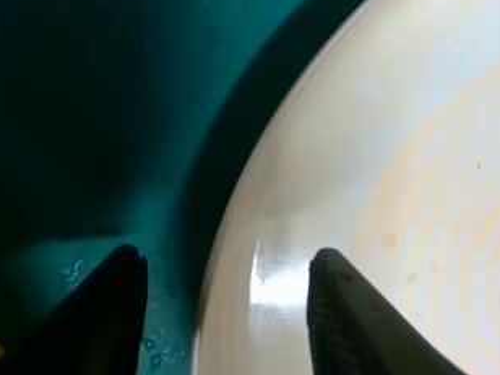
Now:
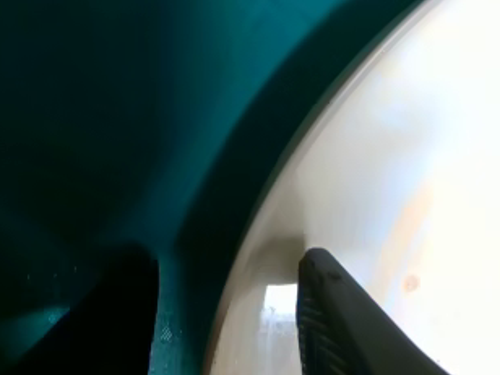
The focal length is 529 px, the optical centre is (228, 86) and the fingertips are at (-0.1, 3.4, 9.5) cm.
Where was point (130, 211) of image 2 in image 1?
[124, 193]
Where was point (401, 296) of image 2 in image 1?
[381, 253]
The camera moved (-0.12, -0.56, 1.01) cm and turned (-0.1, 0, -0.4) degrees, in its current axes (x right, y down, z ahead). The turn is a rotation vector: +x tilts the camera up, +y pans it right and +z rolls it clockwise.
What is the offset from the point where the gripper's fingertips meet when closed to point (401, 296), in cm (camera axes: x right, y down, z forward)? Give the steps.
Match in image 1: (381, 253)
Lens distortion: small
Without the rotation = (381, 253) rotated by (0.1, 0, 0.4) degrees = (380, 253)
Parallax in y = 253 - 296 = -43 px
Pixels from centre = 253 - 86 = 167 px
Depth = (focal length * move down - pixels from centre * move ahead) / parallax = (529 * (-0.56) - 167 * 1.01) / (-43) = (-296.24 - 168.67) / (-43) = -464.91 / (-43) = 10.8 cm
Right of the camera = (x - centre x) * depth / focal length = (401 - 228) * 10.8 / 529 = 3.5 cm
Down from the camera = (y - centre y) * depth / focal length = (296 - 86) * 10.8 / 529 = 4.3 cm
Offset = (right, down, depth) - fingertips = (3.5, 4.3, 10.8) - (-0.1, 3.4, 9.5) = (3.6, 0.9, 1.3) cm
Would closing now pinch that exact spot? maybe
